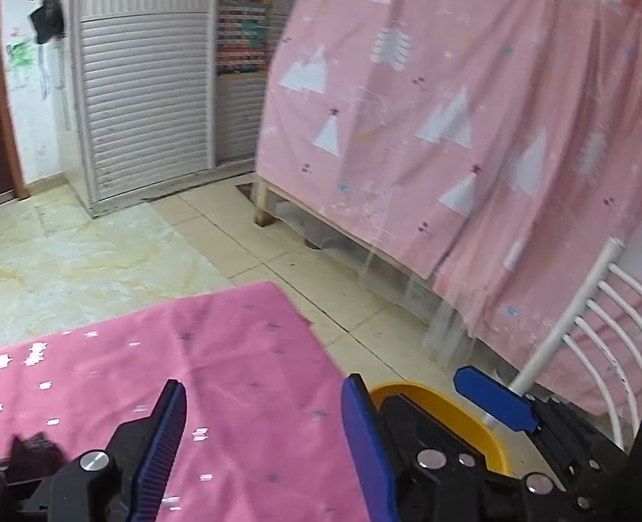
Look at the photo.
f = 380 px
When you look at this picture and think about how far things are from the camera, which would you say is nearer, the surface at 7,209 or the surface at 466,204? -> It's the surface at 466,204.
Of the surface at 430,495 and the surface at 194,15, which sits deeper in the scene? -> That's the surface at 194,15.
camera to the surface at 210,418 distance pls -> Roughly 25.1 cm from the viewpoint.
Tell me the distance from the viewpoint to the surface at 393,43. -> 118.3 cm, roughly.
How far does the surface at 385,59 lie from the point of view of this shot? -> 121.4 cm from the camera.
